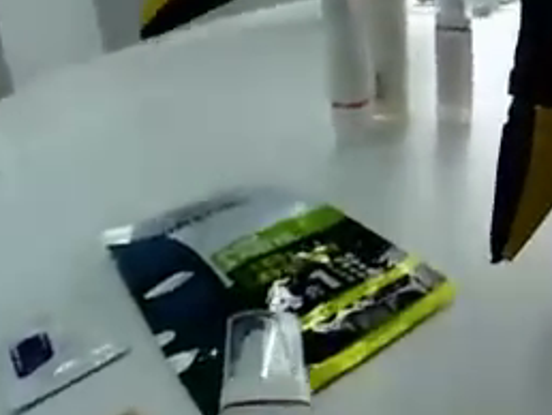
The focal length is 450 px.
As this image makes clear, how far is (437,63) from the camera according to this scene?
32.6 cm

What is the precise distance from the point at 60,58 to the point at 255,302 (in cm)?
284.9

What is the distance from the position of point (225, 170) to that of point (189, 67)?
438mm

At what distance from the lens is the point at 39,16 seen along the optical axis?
2.31 metres

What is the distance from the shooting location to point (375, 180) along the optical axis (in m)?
0.28

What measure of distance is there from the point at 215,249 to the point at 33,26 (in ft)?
9.03

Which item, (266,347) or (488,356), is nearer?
(266,347)

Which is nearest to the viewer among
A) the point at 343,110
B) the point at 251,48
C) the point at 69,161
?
the point at 343,110

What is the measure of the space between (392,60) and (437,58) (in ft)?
0.12

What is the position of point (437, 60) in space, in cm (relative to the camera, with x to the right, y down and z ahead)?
(12.5, -11.6, 32.5)

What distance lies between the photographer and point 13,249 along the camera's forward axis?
0.890 ft

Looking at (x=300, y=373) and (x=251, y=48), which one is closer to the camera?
(x=300, y=373)

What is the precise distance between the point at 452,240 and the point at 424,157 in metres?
0.10

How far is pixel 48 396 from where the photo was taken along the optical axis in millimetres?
160

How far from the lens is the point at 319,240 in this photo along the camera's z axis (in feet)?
0.74

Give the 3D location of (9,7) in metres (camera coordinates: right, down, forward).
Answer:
(-1.527, -1.223, 2.136)

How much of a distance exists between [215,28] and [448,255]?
1082 mm

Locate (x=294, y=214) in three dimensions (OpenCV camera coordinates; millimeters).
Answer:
(10, 4, 251)

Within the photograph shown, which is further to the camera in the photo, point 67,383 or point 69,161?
point 69,161

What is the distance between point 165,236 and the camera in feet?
0.81

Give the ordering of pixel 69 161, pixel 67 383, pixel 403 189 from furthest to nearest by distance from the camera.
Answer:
pixel 69 161 → pixel 403 189 → pixel 67 383

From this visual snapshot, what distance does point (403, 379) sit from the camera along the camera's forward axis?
0.491ft

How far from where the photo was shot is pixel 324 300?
188 millimetres
